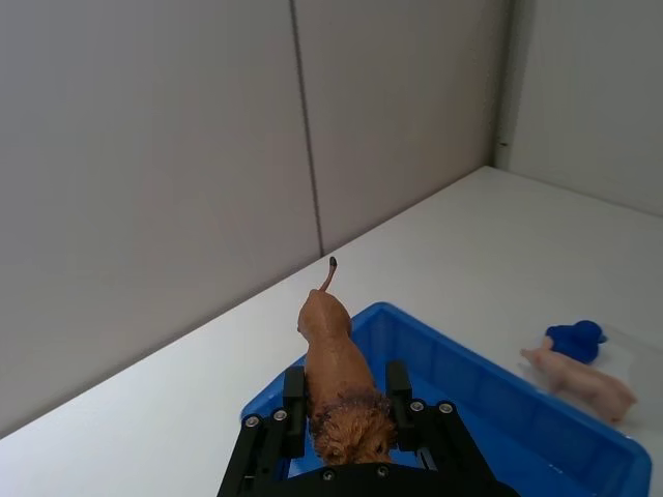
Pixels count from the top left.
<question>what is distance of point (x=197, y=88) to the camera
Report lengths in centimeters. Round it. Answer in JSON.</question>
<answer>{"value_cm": 38}</answer>
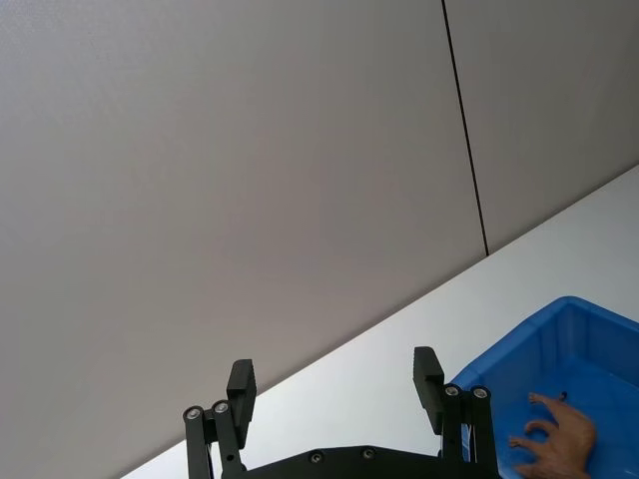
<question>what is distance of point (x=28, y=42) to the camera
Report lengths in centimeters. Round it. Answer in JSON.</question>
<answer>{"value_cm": 29}</answer>
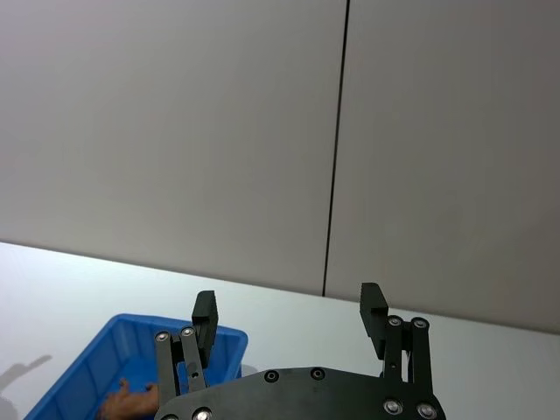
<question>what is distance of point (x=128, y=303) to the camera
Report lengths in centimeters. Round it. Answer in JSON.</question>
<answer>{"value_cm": 56}</answer>
